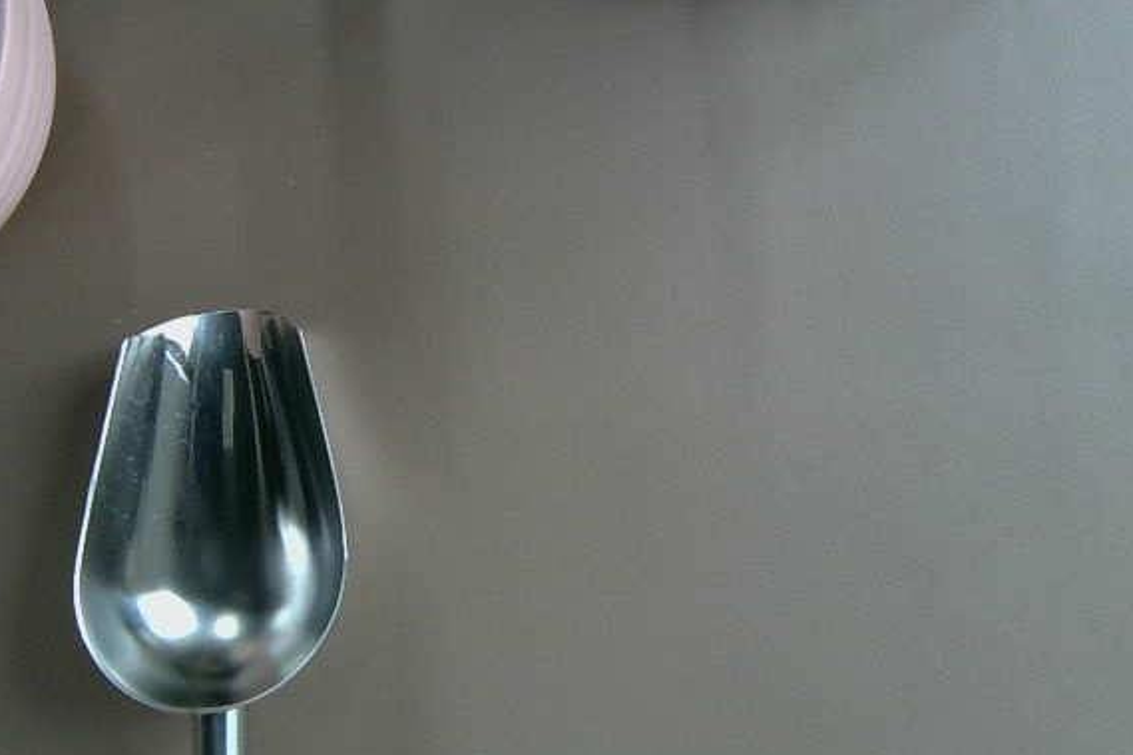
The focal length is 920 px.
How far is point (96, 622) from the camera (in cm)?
32.3
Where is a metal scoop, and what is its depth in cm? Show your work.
Location: (210, 566)
Opposite edges: (79, 540), (341, 590)
Span in the image = √((341 − 79)² + (590 − 540)²) = 267 px
Physical span ≈ 9.7 cm
Depth = focal length × physical span / span in the image = 920 × 9.7 / 267 = 33.4 cm
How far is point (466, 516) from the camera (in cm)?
36.2
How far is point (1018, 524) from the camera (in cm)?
35.6
